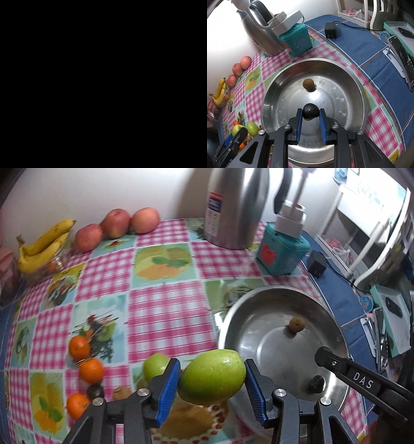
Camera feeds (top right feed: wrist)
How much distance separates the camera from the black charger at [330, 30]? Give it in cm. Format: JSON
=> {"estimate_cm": 22.5}
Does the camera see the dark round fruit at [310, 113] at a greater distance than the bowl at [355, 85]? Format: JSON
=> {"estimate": false}
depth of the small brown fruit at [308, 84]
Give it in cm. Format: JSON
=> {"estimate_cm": 18.0}
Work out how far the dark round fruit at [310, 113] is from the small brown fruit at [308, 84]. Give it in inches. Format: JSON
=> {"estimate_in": 3.2}
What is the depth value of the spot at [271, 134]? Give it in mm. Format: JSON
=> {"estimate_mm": 61}
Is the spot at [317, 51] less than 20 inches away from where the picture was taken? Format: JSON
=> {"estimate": true}
